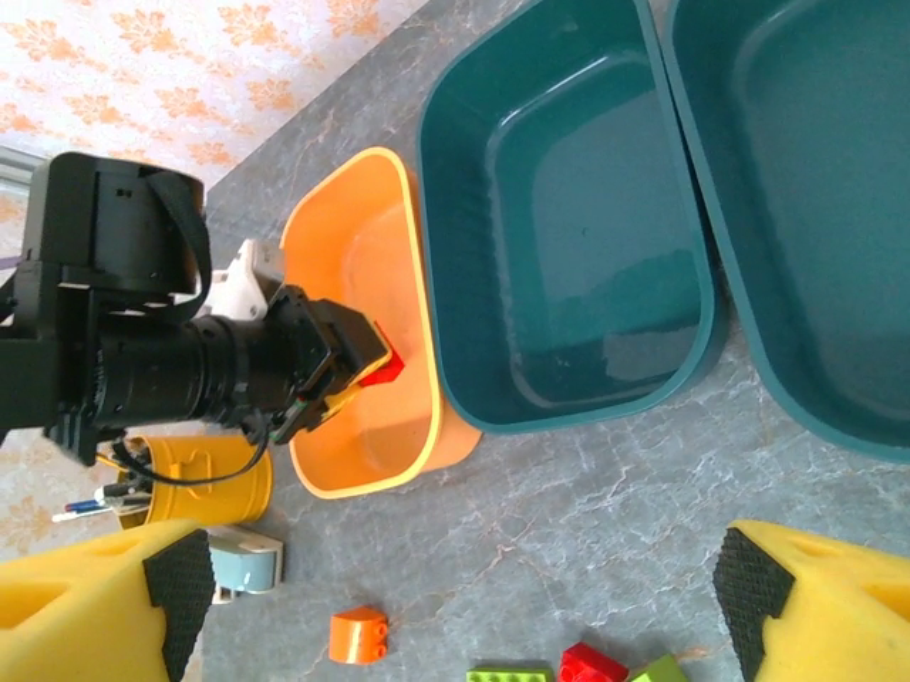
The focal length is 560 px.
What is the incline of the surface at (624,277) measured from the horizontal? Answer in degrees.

roughly 1°

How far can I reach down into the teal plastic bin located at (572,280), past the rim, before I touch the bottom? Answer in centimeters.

roughly 6.5 cm

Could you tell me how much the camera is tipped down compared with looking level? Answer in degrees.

roughly 47°

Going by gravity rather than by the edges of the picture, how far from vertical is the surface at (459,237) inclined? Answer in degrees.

roughly 6°

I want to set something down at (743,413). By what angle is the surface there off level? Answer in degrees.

roughly 0°

